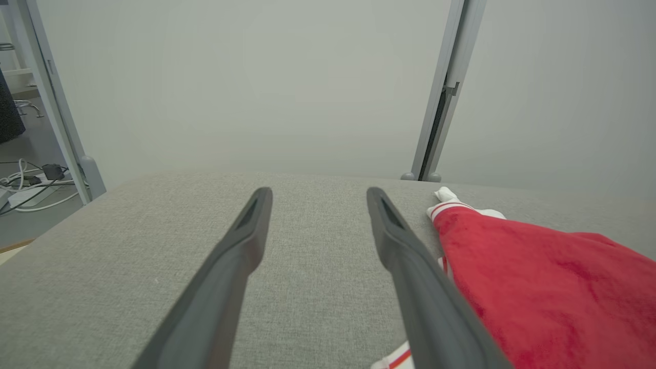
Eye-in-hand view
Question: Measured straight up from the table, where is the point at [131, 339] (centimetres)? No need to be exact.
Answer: Around 0 centimetres

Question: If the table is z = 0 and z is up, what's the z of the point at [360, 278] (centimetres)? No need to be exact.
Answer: Around 0 centimetres

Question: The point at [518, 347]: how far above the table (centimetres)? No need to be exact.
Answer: Around 3 centimetres

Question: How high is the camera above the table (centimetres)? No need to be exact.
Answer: Around 19 centimetres

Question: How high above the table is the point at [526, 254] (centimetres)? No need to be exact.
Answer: Around 4 centimetres

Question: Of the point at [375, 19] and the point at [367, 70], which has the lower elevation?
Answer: The point at [367, 70]

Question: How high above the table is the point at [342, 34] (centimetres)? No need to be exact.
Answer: Around 23 centimetres

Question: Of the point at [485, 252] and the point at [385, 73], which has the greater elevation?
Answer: The point at [385, 73]

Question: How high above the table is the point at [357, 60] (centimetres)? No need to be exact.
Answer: Around 17 centimetres

